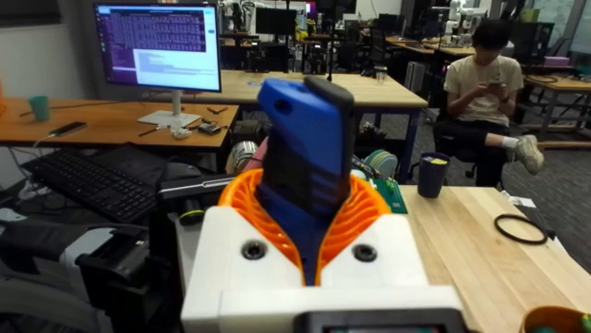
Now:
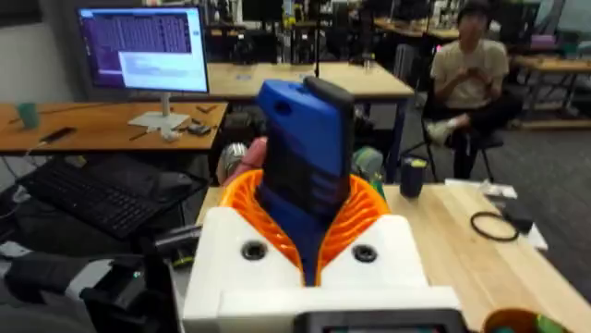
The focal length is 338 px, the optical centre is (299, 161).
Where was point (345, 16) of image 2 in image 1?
[357, 33]
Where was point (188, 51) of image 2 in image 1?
[203, 50]
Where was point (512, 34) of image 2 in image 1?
[525, 54]
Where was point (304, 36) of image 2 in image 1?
[316, 46]
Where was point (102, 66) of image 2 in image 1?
[117, 63]
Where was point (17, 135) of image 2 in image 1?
[27, 127]
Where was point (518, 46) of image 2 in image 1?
[530, 66]
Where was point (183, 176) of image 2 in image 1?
[191, 167]
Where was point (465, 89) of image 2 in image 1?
[480, 103]
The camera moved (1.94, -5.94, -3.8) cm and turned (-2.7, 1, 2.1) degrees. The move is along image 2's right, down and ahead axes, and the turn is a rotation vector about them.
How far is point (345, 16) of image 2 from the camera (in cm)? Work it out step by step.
Match in image 1: (357, 33)
Lens distortion: small
Corrected for the turn = (357, 33) rotated by (2.7, -1, -2.1) degrees = (347, 13)
Parallax in y = 13 - 16 = -3 px, too small to triangulate
Estimated depth ~ 554.3 cm
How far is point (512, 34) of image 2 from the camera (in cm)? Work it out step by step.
Match in image 1: (525, 54)
Lens distortion: small
Corrected for the turn = (525, 54) rotated by (2.7, -1, -2.1) degrees = (516, 29)
Parallax in y = 29 - 34 = -5 px, too small to triangulate
Estimated depth ~ 391.0 cm
